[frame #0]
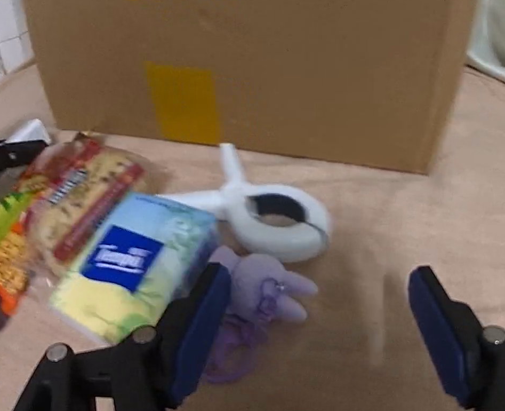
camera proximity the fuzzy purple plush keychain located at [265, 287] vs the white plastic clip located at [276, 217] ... fuzzy purple plush keychain
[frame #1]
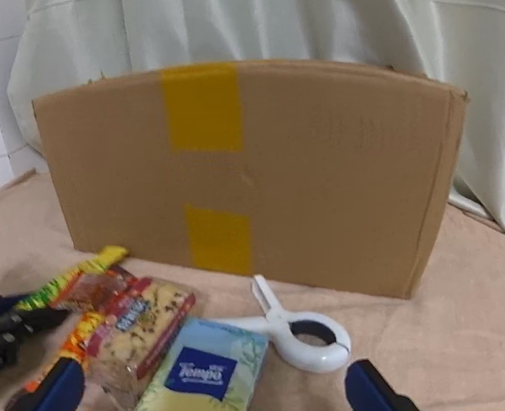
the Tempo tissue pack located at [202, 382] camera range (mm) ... 135
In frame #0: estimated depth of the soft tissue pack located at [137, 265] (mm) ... 124
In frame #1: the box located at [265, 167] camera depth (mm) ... 200
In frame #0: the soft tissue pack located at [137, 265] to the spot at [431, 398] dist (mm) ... 124
